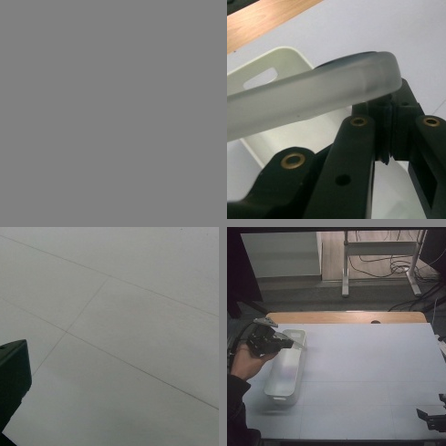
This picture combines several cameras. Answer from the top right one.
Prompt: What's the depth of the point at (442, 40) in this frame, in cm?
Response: 34.8 centimetres

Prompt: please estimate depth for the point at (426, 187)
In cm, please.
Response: 6.9 centimetres

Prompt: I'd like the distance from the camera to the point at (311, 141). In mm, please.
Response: 281 millimetres

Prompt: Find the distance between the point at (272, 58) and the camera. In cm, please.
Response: 23.5 centimetres

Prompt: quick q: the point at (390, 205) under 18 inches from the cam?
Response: yep

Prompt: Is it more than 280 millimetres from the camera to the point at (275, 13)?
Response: yep

